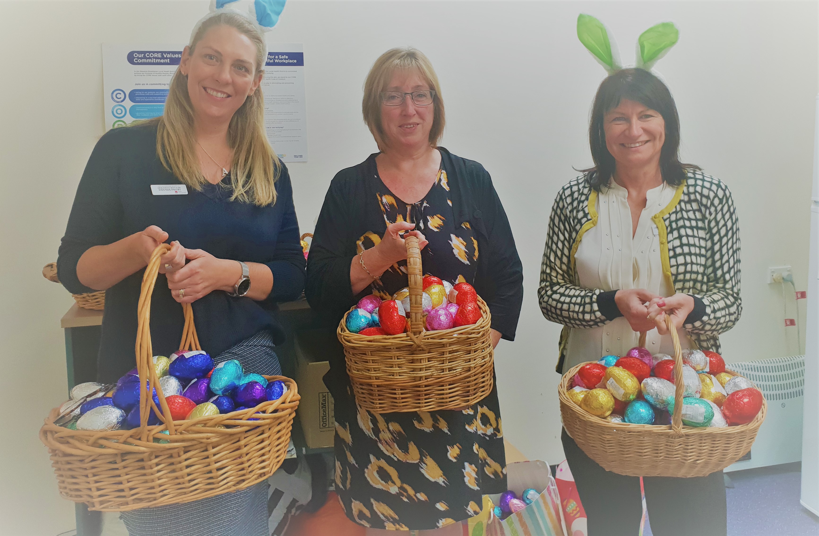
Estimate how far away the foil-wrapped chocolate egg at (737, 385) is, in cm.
143.2
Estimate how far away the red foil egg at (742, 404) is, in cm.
131.2
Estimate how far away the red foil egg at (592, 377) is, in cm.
146.0
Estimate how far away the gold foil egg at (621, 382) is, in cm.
138.3
